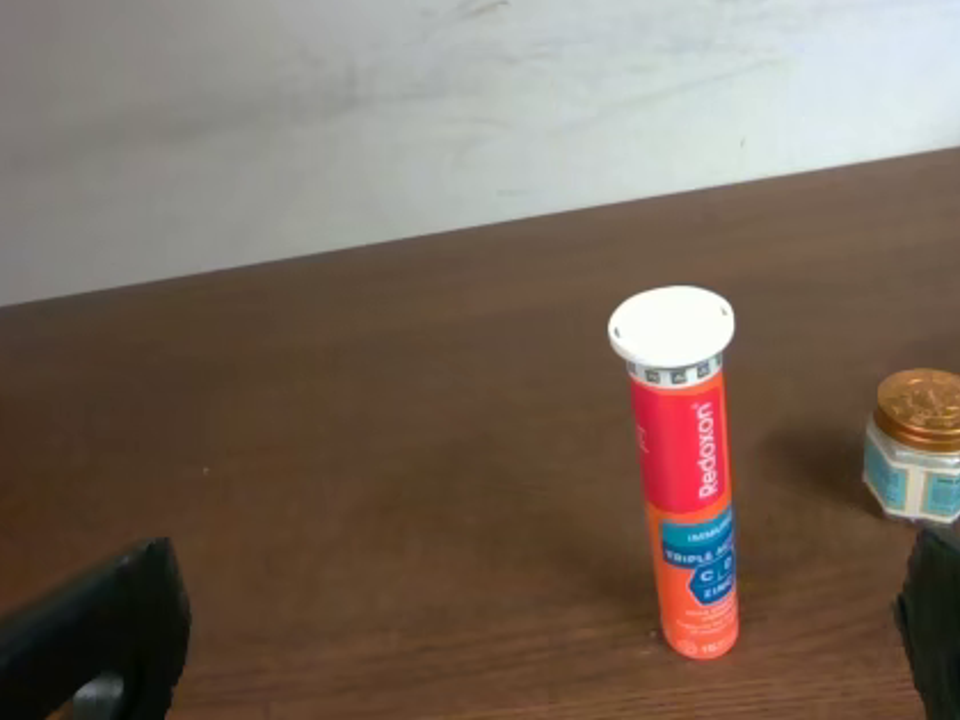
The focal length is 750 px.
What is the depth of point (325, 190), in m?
0.628
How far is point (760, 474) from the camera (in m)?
0.335
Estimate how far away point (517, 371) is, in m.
0.440
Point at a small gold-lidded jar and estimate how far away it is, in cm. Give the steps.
Location: (926, 437)
Edge pixels: (917, 517), (937, 372)
Size in the image = sqrt((937 - 917)^2 + (517 - 372)^2) = 146 px
Physical size ≈ 5.7 cm
Distance = focal length * physical size / size in the image = 750 * 5.7 / 146 = 29.3 cm
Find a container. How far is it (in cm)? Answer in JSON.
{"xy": [673, 323], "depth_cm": 20.0}
